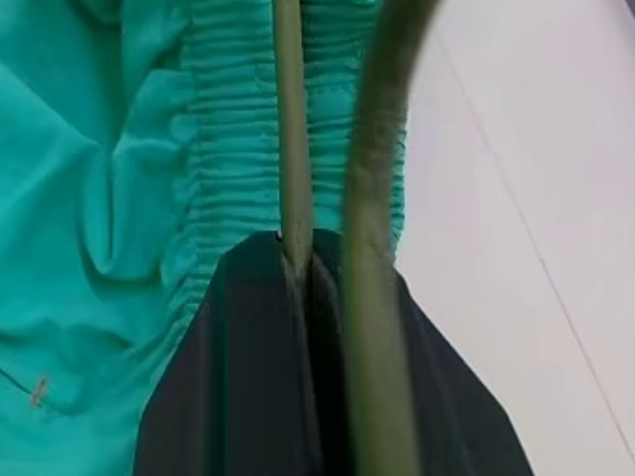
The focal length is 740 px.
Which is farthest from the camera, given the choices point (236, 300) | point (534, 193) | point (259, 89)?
point (534, 193)

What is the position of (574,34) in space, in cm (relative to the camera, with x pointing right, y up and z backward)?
(14.0, 11.2, -42.0)

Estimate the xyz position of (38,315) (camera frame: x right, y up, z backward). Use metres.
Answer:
(-0.058, -0.016, -0.149)

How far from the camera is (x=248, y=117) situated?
116 millimetres

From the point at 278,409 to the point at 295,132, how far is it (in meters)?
0.039

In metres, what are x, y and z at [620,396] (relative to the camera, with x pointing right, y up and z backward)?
(0.123, -0.064, -0.328)

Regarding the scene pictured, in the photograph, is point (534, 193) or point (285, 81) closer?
point (285, 81)

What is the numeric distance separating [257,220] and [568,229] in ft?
0.860

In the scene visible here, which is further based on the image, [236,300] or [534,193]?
[534,193]

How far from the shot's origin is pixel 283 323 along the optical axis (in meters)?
0.074

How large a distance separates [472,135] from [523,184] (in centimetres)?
3.3

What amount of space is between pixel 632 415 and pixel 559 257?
0.227 ft

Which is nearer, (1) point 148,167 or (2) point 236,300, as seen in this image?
(2) point 236,300

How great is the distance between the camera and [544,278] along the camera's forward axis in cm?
32.1

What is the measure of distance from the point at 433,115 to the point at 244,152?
209 mm

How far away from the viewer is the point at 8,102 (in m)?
0.160

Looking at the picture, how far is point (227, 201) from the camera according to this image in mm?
115

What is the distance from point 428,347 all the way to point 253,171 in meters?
0.049

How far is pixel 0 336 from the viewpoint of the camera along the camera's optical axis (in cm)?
14.6

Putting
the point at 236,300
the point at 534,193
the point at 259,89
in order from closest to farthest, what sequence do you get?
the point at 236,300
the point at 259,89
the point at 534,193

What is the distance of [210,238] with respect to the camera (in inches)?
4.71

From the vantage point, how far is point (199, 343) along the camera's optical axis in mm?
72

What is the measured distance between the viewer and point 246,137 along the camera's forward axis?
4.55 inches
